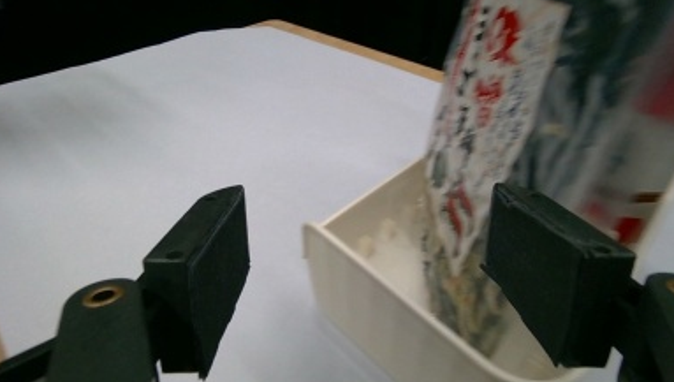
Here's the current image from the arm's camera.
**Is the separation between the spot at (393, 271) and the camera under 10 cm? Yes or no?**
no

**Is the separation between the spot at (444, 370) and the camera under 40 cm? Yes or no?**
yes

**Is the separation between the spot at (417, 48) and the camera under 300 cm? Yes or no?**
yes

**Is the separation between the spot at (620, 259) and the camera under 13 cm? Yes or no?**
yes

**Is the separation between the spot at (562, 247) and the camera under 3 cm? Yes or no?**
no

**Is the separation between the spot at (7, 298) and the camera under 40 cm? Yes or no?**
yes

